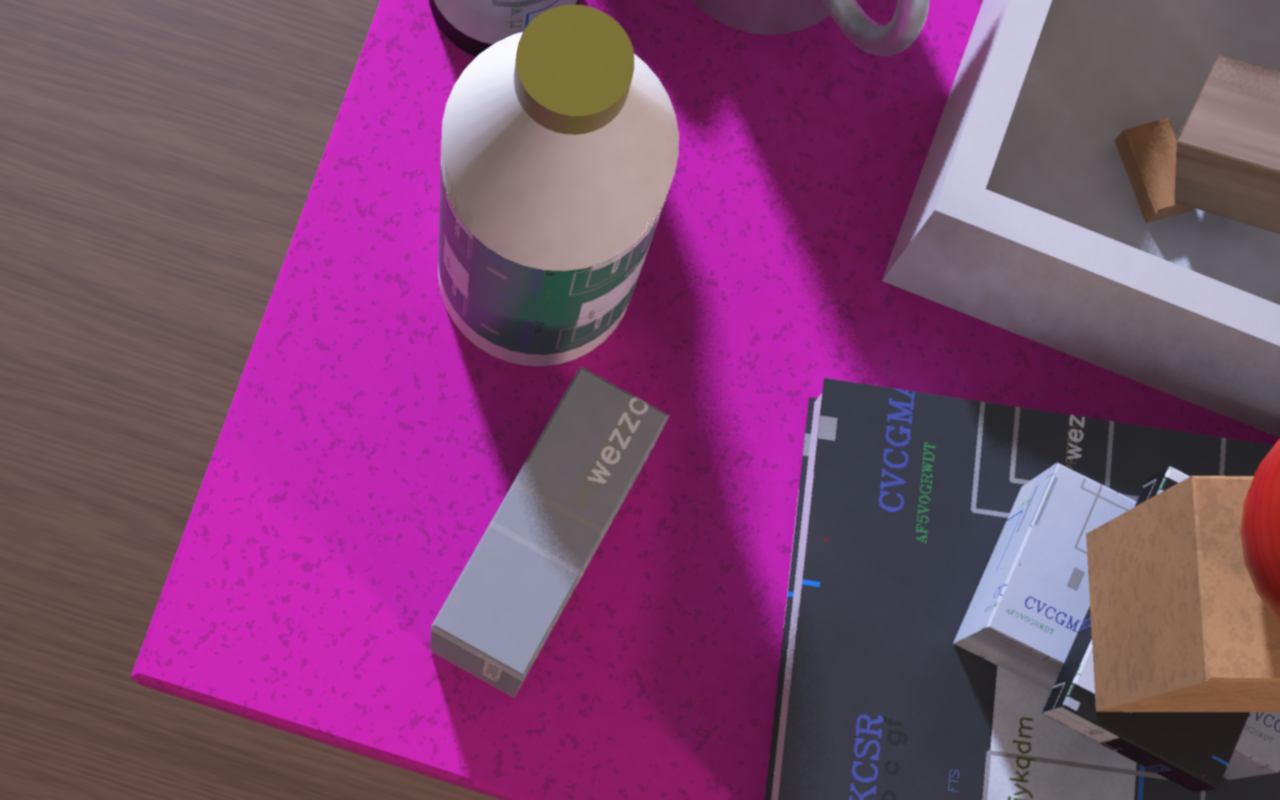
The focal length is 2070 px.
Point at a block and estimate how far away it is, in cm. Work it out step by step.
Pixel: (1151, 167)
Endpoints: (1141, 125), (1167, 216)
Size in the image = √((1167 - 1141)² + (216 - 125)²) = 95 px
Real size ≈ 3.3 cm
Distance from the camera = focal length × real size / size in the image = 2070 × 3.3 / 95 = 71.9 cm
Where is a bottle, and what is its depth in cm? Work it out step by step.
Pixel: (551, 186)
Endpoints: (440, 182), (668, 188)
Size in the image = √((668 - 440)² + (188 - 182)²) = 228 px
Real size ≈ 6.3 cm
Distance from the camera = focal length × real size / size in the image = 2070 × 6.3 / 228 = 57.2 cm
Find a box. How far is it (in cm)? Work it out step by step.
Pixel: (546, 532)
Endpoints: (467, 671), (623, 390)
Size in the image = √((623 - 467)² + (671 - 390)²) = 321 px
Real size ≈ 10.0 cm
Distance from the camera = focal length × real size / size in the image = 2070 × 10.0 / 321 = 64.5 cm
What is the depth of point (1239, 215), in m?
0.694
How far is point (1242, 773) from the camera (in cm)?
63.3
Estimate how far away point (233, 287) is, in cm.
134.5
